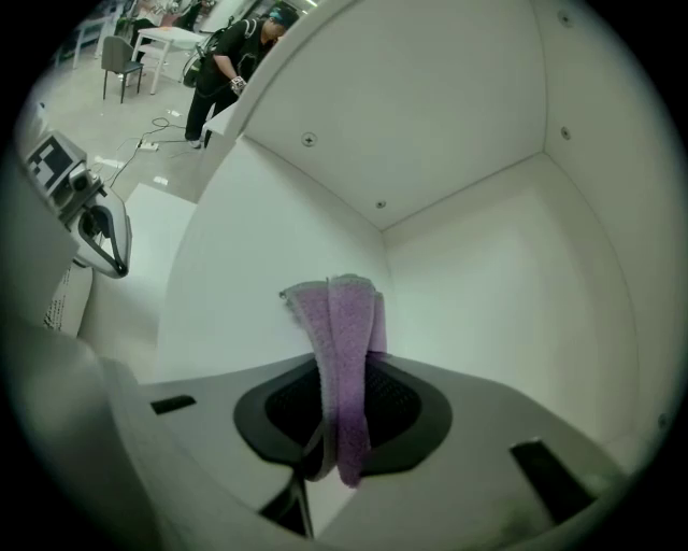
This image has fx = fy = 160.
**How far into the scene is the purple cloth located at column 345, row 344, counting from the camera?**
About 89 mm

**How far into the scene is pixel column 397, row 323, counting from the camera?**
About 220 mm

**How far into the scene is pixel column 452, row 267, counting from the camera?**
About 195 mm

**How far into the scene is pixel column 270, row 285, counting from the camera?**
About 108 mm

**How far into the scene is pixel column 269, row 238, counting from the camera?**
About 116 mm

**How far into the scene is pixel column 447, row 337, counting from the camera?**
About 179 mm

